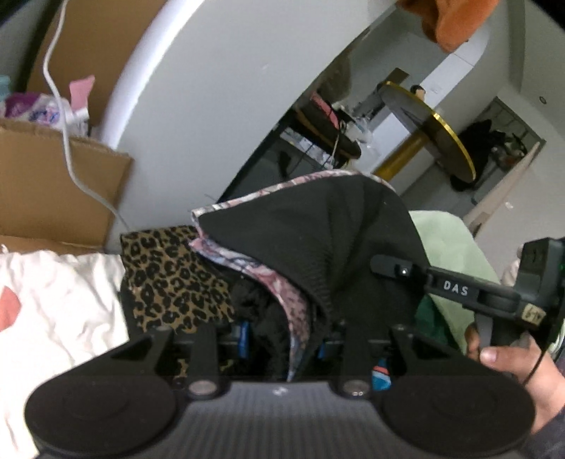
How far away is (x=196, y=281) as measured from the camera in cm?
41.3

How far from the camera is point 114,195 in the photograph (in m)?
0.355

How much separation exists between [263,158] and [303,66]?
368mm

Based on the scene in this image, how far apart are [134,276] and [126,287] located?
0.173 ft

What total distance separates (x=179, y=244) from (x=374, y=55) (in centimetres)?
382.0

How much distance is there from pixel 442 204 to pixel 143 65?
255.6cm

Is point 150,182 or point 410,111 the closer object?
point 150,182

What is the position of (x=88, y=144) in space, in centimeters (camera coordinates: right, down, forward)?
(-26.0, -14.0, 26.4)

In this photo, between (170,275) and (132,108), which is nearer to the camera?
(132,108)

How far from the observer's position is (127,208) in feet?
1.311

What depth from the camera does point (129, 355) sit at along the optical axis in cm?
7.7

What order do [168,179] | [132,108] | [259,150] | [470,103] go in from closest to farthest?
[132,108], [168,179], [259,150], [470,103]

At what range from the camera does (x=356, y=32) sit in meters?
0.320

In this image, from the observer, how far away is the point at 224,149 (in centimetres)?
42.7

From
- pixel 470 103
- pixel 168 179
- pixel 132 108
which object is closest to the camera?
pixel 132 108

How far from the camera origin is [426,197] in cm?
227.0

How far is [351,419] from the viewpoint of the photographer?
0.049 meters

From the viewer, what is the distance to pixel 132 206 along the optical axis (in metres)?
0.404

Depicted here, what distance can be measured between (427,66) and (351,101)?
3.988 ft

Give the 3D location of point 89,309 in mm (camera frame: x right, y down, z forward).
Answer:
(-290, 94, 313)

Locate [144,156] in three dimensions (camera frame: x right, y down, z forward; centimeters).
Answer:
(-21.3, -14.3, 35.6)

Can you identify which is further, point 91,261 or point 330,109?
point 330,109

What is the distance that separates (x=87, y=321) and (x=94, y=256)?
12.9cm
